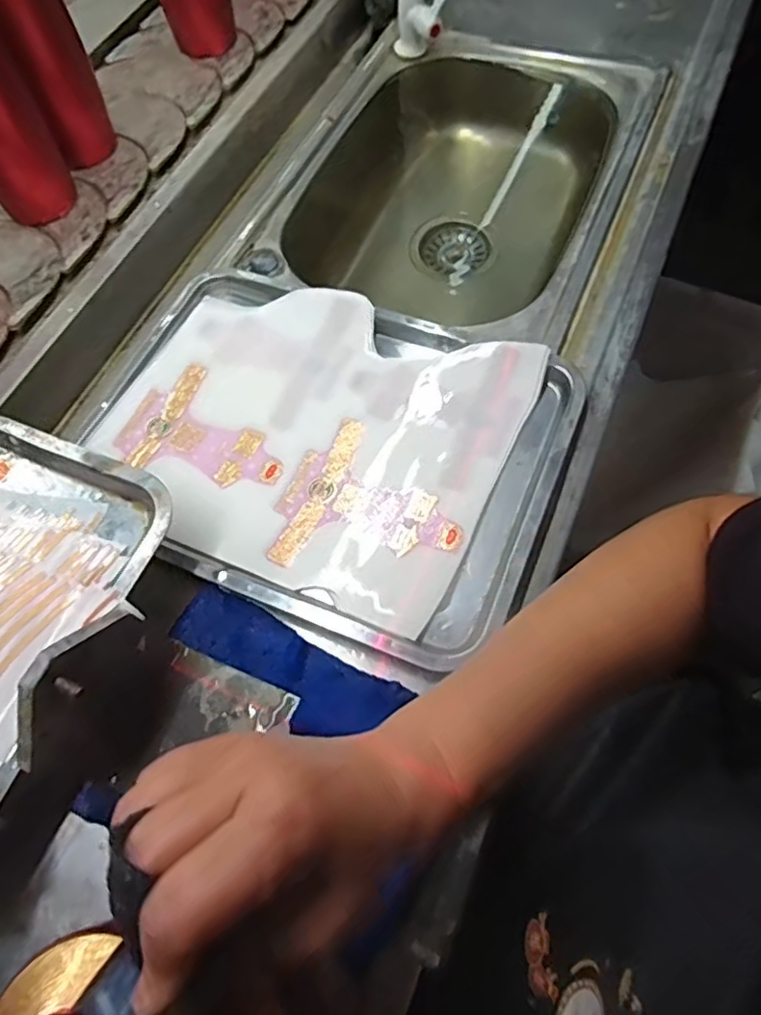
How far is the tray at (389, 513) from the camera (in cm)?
50.9
